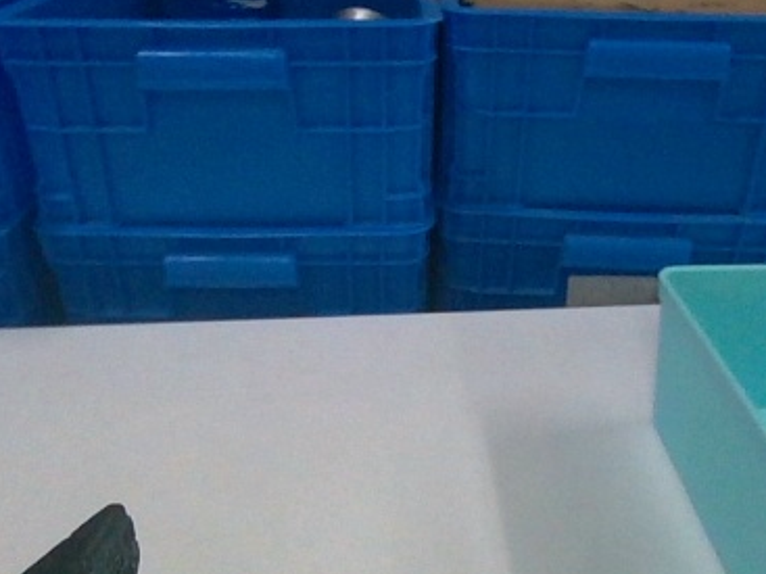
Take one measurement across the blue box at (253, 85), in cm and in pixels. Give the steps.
Actual size ≈ 29.7 cm
Endpoints: (15, 85), (433, 85)
Size in pixels = 433 - 15 = 418 px
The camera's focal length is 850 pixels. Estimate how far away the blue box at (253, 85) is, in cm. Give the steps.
Depth = focal length · actual size / size in pixels = 850 · 29.7 / 418 = 60.4 cm
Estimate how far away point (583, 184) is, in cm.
68.4
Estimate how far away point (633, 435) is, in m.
0.516
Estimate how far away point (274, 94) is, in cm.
60.1
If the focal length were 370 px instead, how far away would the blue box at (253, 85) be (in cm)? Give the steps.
Depth = focal length · actual size / size in pixels = 370 · 29.7 / 418 = 26.3 cm
